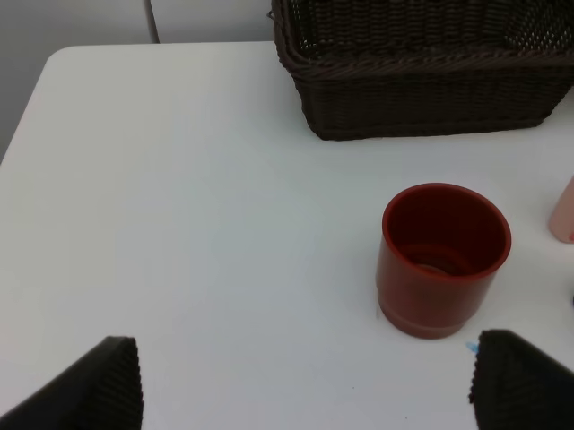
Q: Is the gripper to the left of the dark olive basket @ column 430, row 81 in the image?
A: yes
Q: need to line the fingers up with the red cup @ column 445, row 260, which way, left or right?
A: right
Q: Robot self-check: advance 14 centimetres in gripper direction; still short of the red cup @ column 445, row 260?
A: yes
